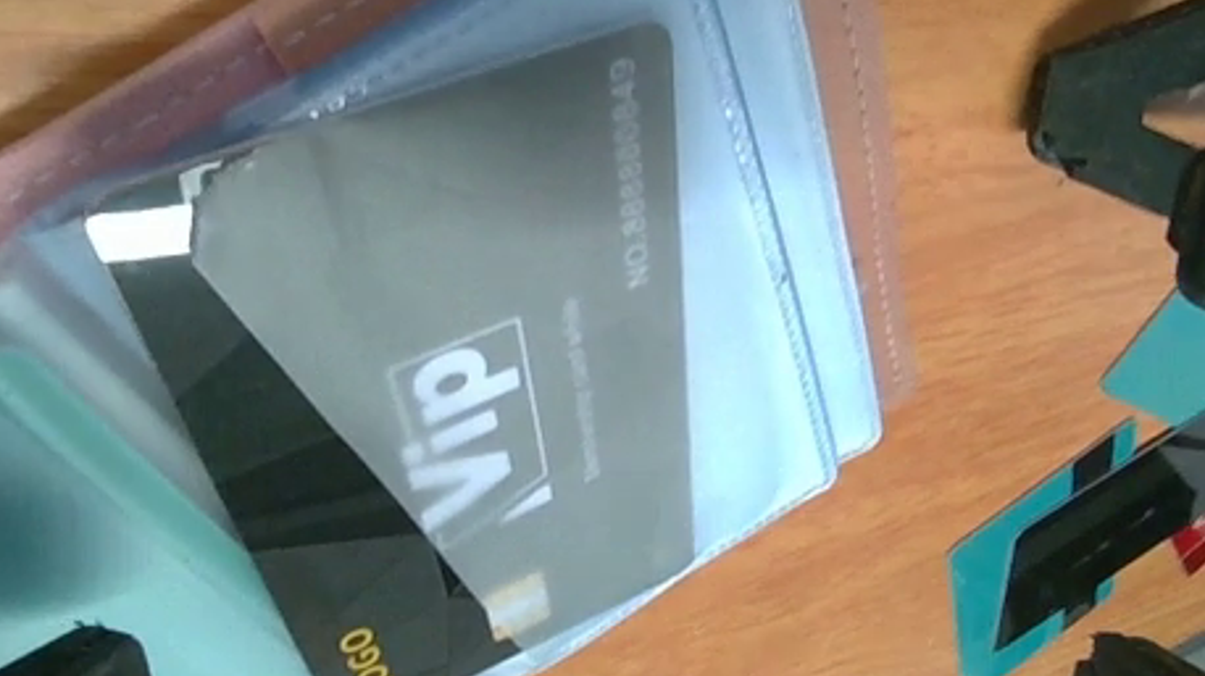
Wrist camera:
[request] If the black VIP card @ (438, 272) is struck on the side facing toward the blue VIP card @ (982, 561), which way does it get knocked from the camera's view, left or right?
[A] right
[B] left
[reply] B
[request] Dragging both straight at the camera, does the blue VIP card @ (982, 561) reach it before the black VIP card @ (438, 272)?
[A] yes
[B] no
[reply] B
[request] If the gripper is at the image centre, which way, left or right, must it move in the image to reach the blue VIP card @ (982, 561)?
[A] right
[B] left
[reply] A
